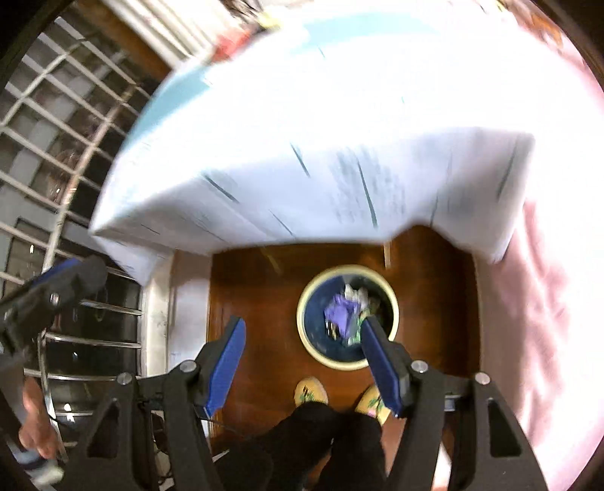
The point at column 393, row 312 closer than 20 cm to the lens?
no
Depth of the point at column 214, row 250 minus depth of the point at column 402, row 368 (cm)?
29.7 cm
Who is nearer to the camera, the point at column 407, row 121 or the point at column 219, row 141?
the point at column 407, row 121
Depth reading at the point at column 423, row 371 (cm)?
6.8 cm
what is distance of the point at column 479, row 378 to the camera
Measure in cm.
6.0 cm
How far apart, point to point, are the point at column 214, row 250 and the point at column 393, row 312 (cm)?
37.8 cm
